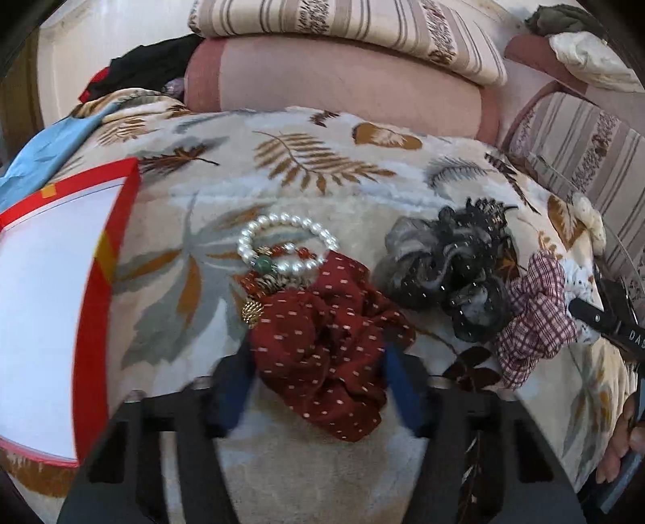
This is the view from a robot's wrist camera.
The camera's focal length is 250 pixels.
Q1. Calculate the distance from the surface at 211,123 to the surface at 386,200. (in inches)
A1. 11.9 inches.

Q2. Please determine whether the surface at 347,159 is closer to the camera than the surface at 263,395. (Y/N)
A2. N.

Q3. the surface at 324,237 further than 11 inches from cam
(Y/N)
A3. N.

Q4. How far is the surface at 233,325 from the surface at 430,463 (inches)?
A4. 4.5 inches.

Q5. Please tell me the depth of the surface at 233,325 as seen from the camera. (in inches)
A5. 5.0 inches.

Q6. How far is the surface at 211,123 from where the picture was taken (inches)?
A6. 12.4 inches.

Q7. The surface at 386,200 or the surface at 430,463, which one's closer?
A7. The surface at 430,463.

